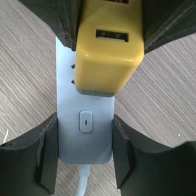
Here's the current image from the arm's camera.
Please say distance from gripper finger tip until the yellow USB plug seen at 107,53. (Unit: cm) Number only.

9.8

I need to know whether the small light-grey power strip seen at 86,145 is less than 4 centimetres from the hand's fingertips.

yes

